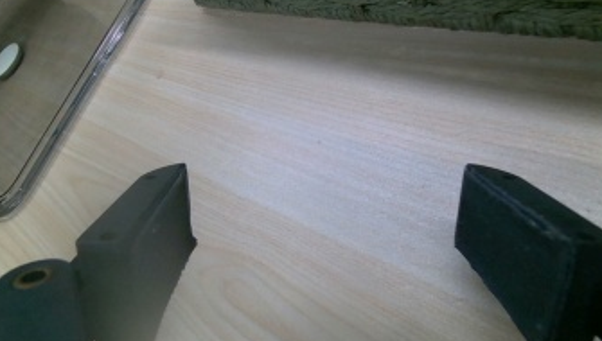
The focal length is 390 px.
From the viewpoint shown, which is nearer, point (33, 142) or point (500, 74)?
point (500, 74)

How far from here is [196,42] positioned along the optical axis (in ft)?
0.722

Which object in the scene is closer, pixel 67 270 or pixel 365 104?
pixel 67 270

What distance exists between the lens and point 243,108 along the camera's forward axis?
0.183m

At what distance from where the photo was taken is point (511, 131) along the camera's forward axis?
0.412 ft

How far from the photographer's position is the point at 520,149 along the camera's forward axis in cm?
12.2

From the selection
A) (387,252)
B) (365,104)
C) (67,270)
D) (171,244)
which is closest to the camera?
(67,270)

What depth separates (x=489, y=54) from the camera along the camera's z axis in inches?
5.42

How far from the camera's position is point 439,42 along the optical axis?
14.8 centimetres

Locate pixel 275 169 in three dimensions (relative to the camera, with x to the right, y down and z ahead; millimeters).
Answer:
(-11, 0, 162)

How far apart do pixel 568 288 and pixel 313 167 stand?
100mm

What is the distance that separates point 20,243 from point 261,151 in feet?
0.555

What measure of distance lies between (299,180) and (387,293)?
0.054 m

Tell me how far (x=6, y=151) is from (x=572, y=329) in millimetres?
335

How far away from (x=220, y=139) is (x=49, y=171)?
136mm

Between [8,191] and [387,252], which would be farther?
[8,191]

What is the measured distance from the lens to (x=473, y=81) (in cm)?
13.7

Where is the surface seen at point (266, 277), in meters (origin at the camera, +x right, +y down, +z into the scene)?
(-0.013, 0.040, 0.146)

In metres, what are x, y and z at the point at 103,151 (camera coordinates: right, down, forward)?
(-0.115, -0.011, 0.223)

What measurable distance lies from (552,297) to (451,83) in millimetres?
92

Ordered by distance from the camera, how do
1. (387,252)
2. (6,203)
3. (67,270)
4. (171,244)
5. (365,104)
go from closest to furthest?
(67,270), (171,244), (387,252), (365,104), (6,203)

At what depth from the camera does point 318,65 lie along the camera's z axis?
172 mm

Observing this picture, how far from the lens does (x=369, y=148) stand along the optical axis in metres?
0.146
